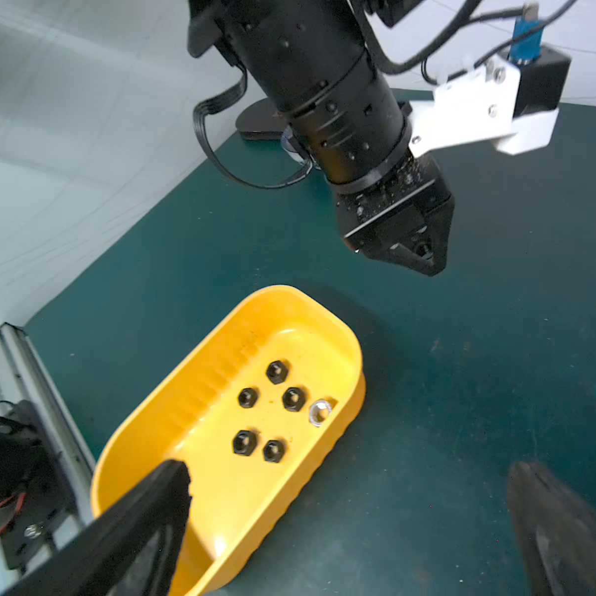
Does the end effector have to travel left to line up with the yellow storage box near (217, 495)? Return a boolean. true
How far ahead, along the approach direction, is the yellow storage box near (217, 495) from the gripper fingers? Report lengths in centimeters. 13.9 cm
